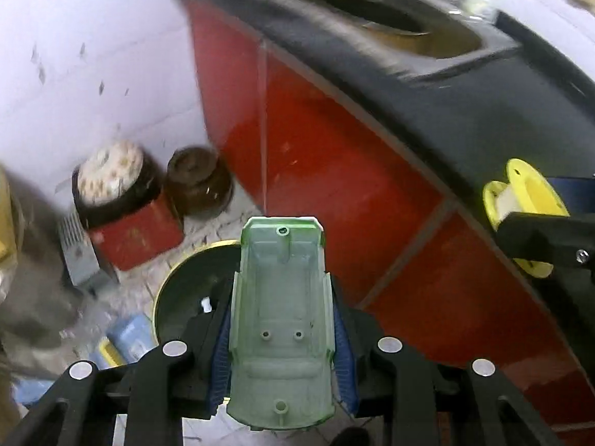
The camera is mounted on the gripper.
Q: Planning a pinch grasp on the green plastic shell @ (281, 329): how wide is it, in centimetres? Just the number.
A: 3.3
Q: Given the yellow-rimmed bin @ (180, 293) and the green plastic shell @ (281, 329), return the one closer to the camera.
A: green plastic shell
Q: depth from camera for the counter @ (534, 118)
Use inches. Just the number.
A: 12.0
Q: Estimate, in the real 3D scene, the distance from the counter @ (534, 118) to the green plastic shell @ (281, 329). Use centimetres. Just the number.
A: 42.6
